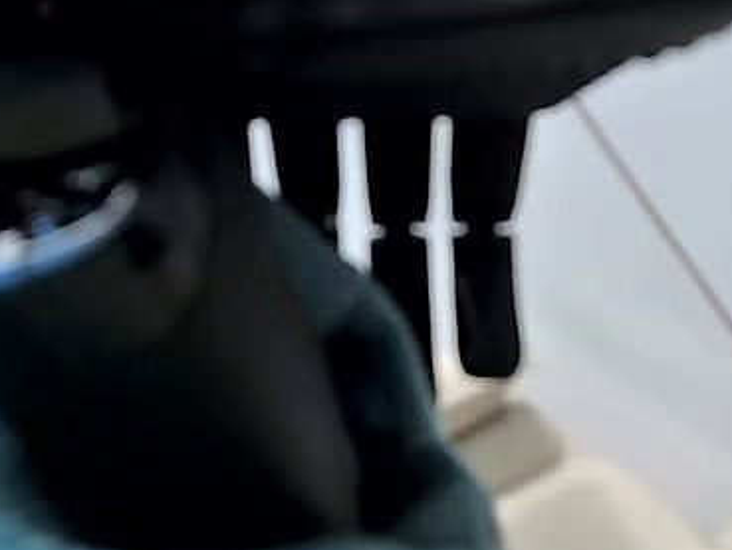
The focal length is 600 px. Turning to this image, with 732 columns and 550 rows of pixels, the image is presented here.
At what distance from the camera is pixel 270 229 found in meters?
0.061

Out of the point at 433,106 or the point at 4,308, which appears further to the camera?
the point at 433,106

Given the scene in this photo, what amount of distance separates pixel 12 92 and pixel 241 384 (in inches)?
1.25

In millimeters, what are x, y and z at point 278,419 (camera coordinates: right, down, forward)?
(-9, 14, 61)

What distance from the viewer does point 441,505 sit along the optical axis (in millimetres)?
79

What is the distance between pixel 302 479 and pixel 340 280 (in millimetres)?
23

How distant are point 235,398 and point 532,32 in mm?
44

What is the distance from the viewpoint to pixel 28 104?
0.049 metres

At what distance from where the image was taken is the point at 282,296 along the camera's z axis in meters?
0.061

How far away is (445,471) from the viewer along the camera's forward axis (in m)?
0.081

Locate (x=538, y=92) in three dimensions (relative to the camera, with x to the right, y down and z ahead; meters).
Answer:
(0.021, -0.022, 0.070)

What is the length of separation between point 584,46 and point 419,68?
1.6 cm

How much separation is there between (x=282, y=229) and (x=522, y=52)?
3.1cm

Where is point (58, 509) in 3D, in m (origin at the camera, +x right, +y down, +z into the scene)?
(-0.029, 0.022, 0.059)

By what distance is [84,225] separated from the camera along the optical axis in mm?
48

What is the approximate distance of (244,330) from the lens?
58 millimetres

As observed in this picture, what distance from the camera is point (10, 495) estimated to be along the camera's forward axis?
5.4 centimetres

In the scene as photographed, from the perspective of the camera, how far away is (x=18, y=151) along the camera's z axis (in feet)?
0.164

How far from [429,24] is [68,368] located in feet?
0.138
